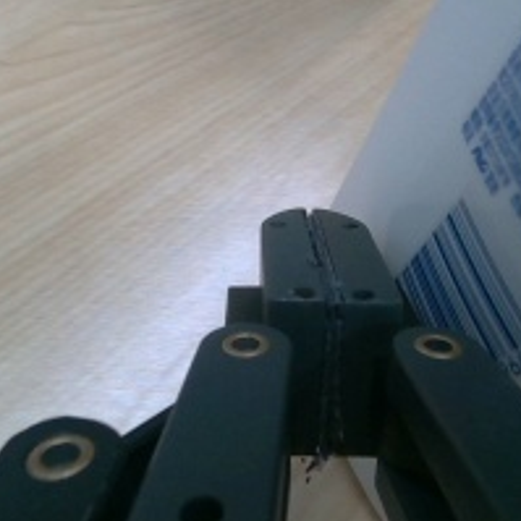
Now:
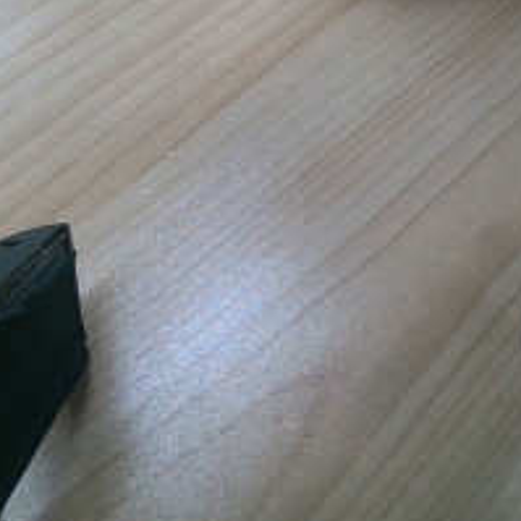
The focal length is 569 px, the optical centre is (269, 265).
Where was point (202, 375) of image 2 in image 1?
out of view
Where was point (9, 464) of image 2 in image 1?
on the gripper
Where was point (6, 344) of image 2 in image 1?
on the gripper
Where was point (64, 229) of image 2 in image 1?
on the gripper
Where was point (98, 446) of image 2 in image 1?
out of view
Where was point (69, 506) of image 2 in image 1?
out of view
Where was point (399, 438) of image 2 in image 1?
out of view
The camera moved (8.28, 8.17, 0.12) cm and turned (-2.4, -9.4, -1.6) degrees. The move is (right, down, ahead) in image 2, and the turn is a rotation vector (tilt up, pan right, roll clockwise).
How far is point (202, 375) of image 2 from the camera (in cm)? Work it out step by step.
In image 1: out of view, so can't triangulate
Depth by eye ≈ 10.0 cm
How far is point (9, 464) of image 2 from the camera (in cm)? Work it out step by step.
In image 1: it moves with the camera, so can't triangulate
Depth by eye ≈ 7.3 cm
